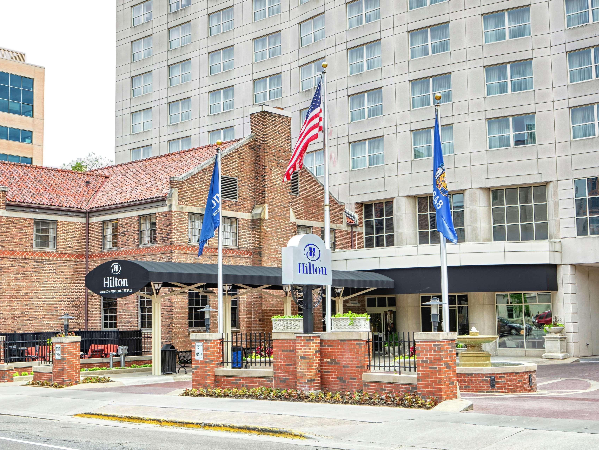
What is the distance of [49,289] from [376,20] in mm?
24124

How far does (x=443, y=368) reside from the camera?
15.3 metres

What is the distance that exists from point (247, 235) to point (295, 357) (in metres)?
16.0

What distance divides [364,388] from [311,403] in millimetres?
1308

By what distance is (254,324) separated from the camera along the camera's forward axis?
33.2m

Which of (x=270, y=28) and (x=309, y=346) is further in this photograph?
(x=270, y=28)

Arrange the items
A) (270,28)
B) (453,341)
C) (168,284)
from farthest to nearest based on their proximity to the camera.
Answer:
1. (270,28)
2. (168,284)
3. (453,341)

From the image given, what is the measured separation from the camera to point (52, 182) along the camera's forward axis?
34986 mm

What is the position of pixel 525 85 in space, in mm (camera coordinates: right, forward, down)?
(11650, 36513, -7173)

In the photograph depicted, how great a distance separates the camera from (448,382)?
1553cm

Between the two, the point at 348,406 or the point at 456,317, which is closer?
the point at 348,406

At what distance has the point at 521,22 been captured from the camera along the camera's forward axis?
36.8 m

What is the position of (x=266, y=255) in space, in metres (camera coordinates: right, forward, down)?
(-1.56, 33.19, 1.43)

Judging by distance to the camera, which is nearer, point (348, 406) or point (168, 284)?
point (348, 406)

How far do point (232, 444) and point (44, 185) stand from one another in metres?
25.3

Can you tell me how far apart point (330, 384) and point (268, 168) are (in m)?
18.0

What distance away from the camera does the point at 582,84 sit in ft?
114

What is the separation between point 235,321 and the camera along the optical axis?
32.8 metres

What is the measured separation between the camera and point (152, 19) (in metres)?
56.4

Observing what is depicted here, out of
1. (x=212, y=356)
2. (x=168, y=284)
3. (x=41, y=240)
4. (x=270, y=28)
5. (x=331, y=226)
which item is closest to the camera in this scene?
(x=212, y=356)

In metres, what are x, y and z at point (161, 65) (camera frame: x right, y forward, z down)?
(-10.81, 55.36, -12.48)

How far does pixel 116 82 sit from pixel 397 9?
27.2 metres

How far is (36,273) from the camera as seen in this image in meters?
31.7
